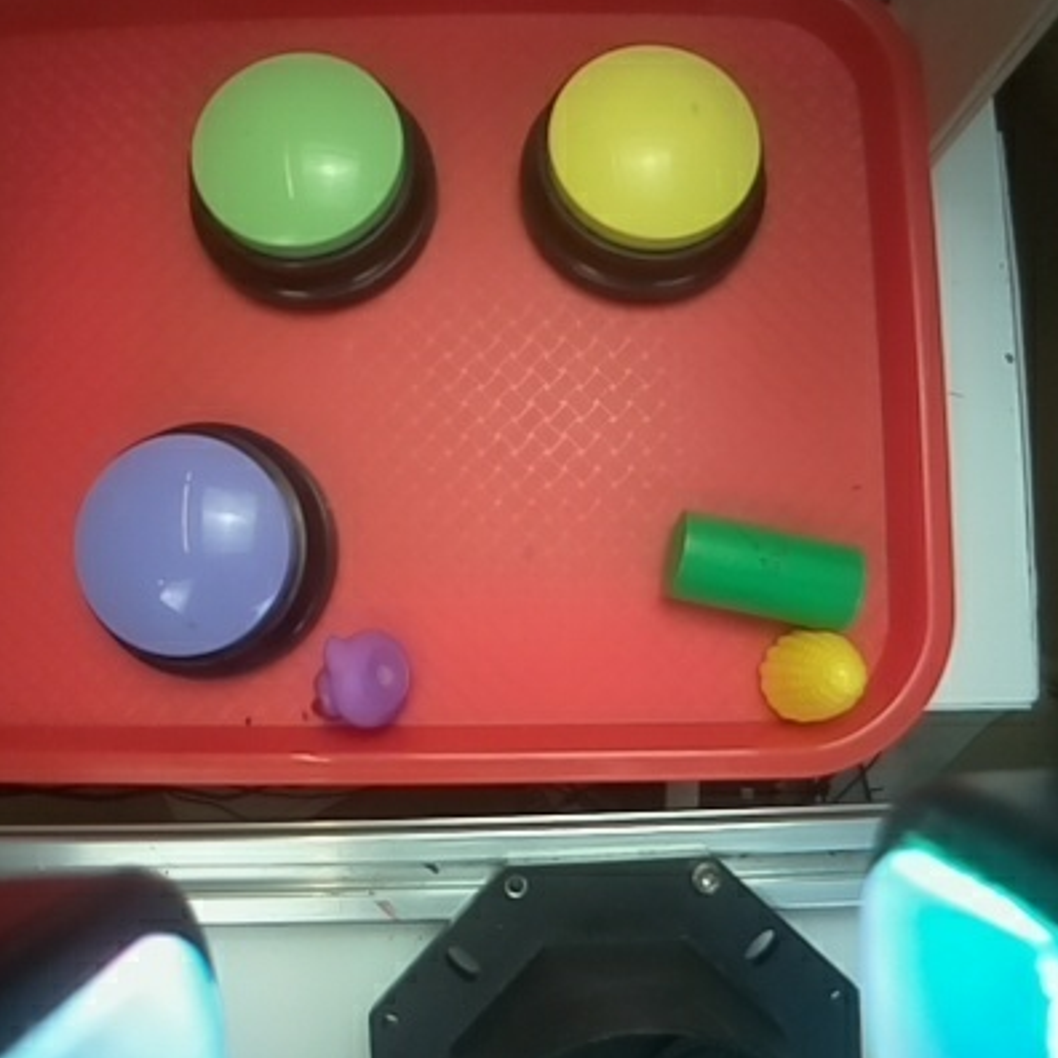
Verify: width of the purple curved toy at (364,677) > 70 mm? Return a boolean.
False
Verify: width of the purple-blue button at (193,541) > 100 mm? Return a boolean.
False
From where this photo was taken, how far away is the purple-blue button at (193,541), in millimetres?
284 mm
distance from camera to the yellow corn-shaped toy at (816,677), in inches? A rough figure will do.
11 in
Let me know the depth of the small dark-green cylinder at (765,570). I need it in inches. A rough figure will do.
12 in
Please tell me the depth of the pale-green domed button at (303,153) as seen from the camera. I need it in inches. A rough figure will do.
12 in
